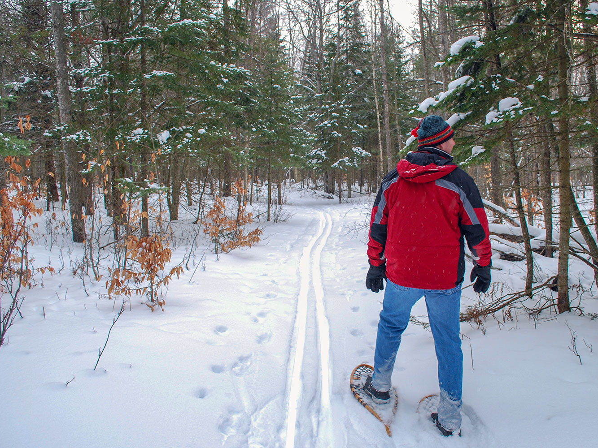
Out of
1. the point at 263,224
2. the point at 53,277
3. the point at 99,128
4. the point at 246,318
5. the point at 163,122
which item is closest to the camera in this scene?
the point at 246,318

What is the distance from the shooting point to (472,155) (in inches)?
152

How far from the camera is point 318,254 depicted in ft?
27.4

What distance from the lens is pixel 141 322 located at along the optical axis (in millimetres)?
3969

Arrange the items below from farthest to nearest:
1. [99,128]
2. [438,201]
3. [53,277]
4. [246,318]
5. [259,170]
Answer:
[259,170] > [99,128] > [53,277] > [246,318] > [438,201]

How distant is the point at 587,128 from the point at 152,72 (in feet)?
28.3

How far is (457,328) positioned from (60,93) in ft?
34.2

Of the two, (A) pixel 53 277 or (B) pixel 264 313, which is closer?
(B) pixel 264 313

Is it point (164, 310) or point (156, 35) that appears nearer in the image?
point (164, 310)

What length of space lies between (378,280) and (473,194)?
1.01 meters

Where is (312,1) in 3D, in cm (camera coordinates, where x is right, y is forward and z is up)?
(104, 2135, 1432)

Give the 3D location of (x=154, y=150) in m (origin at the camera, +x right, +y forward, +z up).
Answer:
(-2.87, 7.19, 1.50)

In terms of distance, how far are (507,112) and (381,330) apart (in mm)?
2613

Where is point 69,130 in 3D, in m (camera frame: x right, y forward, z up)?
(-5.46, 8.77, 2.26)

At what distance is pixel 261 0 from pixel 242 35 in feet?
23.3

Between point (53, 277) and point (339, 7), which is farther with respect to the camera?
point (339, 7)

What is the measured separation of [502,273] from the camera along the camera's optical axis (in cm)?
573

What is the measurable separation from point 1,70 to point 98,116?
513 cm

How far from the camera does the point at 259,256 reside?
8.12 metres

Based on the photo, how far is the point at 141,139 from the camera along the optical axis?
8704 millimetres

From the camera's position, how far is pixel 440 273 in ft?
7.31

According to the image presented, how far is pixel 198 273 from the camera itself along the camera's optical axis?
623 centimetres

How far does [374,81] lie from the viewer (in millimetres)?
15593
